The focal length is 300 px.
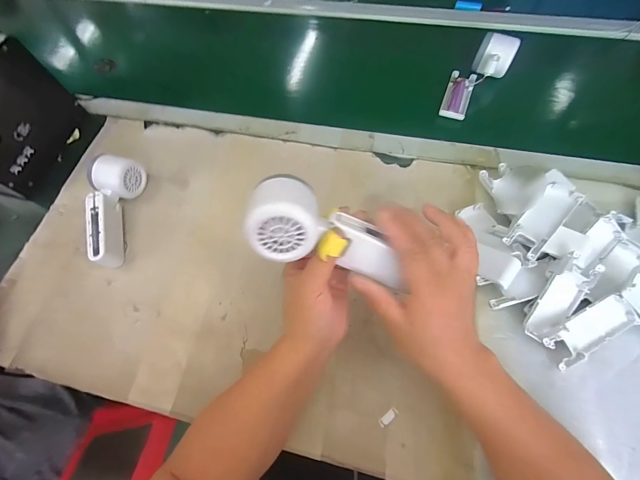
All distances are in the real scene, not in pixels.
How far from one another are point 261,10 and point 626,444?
88.8cm

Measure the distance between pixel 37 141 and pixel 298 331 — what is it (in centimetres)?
52.4

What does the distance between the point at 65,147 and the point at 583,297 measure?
0.780 metres

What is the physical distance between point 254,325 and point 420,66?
647 mm

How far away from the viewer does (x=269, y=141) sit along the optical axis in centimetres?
48.9

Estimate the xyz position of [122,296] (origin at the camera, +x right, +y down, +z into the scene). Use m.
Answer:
(-0.263, 0.074, 0.404)

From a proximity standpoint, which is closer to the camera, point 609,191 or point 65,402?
point 609,191

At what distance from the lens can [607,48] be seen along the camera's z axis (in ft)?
2.946

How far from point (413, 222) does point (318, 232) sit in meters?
0.077

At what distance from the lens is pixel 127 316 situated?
389 mm

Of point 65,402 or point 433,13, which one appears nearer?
point 65,402

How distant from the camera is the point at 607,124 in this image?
978mm

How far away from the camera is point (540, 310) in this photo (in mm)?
344

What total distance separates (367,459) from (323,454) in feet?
0.151

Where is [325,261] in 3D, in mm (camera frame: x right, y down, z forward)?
(4, 18, 249)

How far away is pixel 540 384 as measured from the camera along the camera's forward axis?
0.326 metres

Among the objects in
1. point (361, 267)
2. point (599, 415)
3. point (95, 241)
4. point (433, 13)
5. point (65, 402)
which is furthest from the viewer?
point (433, 13)

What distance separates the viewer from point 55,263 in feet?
1.426

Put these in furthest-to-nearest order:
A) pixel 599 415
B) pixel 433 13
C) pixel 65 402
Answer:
pixel 433 13, pixel 65 402, pixel 599 415

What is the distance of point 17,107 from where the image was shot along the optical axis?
1.438ft

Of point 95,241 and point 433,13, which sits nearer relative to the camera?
point 95,241

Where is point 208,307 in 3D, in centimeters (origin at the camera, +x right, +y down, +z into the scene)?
(-14.3, 8.7, 39.0)

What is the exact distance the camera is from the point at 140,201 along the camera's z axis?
0.467m
